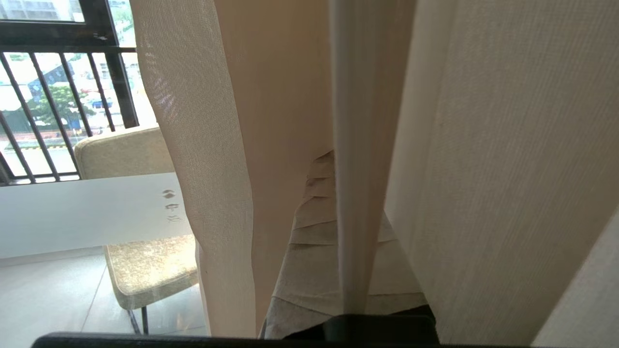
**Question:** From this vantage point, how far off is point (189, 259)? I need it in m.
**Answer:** 1.247 m.

